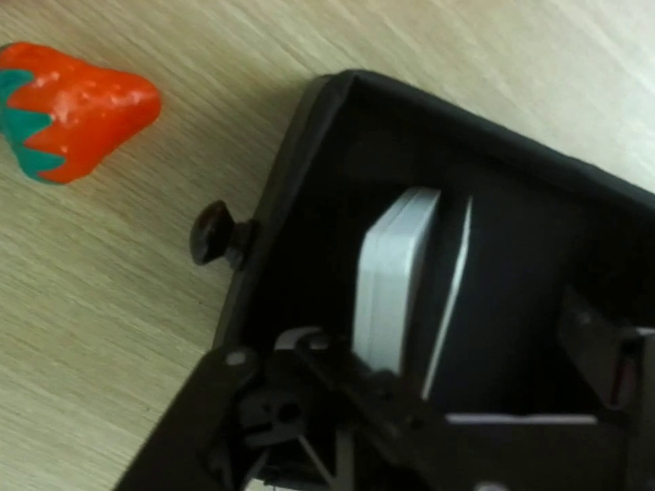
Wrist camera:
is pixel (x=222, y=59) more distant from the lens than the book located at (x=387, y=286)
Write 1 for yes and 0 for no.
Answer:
1
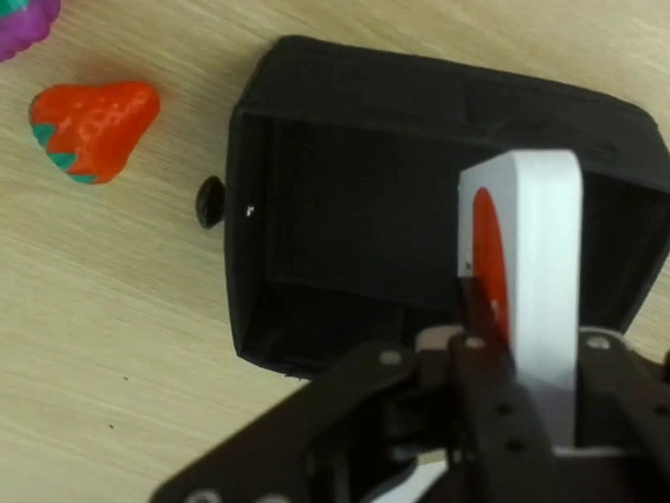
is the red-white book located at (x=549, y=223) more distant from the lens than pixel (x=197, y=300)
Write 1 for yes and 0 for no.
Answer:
0
